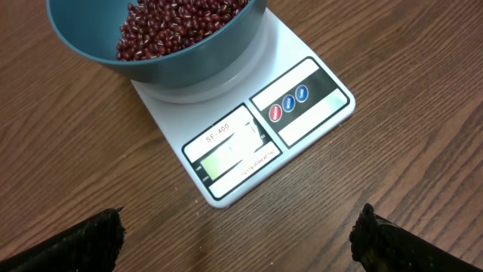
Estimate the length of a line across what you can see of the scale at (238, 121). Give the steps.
Actual size ≈ 15.2 cm
Edges: (172, 149), (314, 52)
Size in the image = √((314 - 172)² + (149 - 52)²) = 172 px
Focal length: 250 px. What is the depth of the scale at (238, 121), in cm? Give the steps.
Depth = focal length × actual size / size in the image = 250 × 15.2 / 172 = 22.1 cm
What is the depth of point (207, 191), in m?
0.200
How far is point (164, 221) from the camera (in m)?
0.214
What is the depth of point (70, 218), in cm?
22.8
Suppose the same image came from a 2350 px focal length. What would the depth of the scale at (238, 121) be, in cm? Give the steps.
Depth = focal length × actual size / size in the image = 2350 × 15.2 / 172 = 207.7 cm
